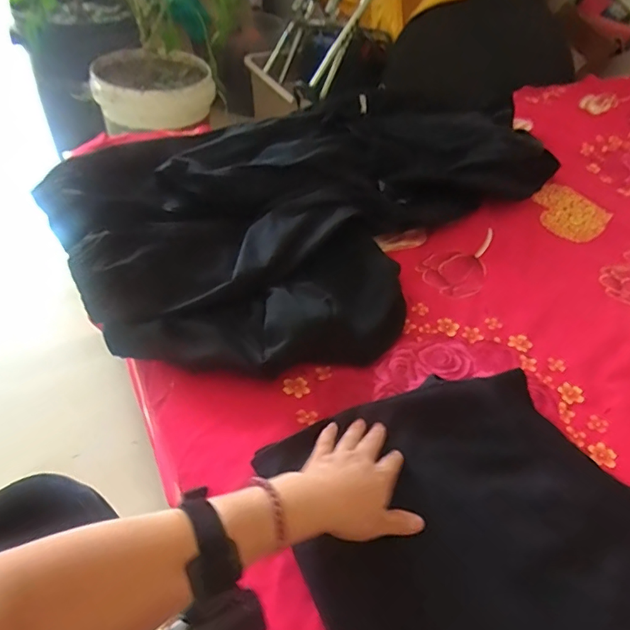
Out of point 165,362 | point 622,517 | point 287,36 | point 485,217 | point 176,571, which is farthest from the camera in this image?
point 287,36

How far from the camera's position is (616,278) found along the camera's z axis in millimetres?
813

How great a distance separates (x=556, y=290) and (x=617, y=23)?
4.105 feet

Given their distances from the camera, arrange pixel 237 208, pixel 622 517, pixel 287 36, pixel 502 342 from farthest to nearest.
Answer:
pixel 287 36 → pixel 237 208 → pixel 502 342 → pixel 622 517

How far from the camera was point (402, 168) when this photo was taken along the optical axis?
85.5 centimetres

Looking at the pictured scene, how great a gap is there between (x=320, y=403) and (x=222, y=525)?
25.0 cm

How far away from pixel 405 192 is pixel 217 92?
29.61 inches

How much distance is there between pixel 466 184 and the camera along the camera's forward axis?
924 mm

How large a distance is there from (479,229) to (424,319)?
0.26m

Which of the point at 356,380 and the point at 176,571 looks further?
the point at 356,380

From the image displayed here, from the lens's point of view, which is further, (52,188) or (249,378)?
(52,188)

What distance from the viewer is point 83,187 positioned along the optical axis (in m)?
0.77

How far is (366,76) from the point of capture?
5.265 feet

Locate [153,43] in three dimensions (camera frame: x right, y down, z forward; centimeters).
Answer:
(-42.8, -72.2, 132.8)

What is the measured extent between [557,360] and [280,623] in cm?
47.4

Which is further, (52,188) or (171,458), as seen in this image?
(52,188)

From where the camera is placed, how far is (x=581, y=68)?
162.8 cm

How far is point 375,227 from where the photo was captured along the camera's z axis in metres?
0.79

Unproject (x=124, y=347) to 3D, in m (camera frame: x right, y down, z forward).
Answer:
(-0.228, 0.039, 0.599)

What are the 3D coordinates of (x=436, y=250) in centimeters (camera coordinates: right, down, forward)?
(19.8, -10.5, 81.1)

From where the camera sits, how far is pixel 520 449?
1.759 ft

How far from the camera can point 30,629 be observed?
0.845 feet

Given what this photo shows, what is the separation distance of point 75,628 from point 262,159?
0.69 m
